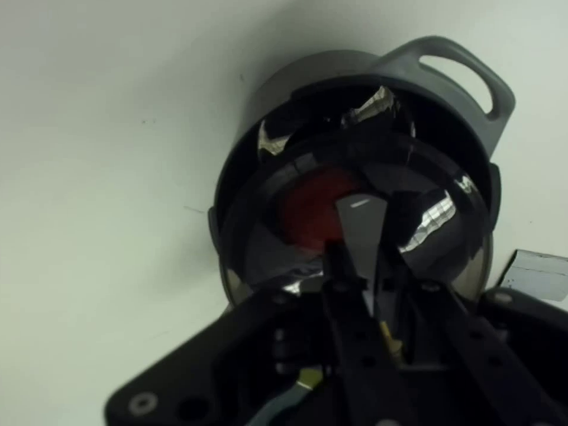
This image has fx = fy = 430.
Looking at the spot at (127, 252) and the spot at (115, 371), the camera sits closer to the spot at (127, 252).
From the lens, the spot at (338, 141) is about 159 millimeters away.
The distance from the camera to the spot at (128, 180) is 261 millimeters.
Looking through the camera, the spot at (217, 41) is about 226 millimeters away.
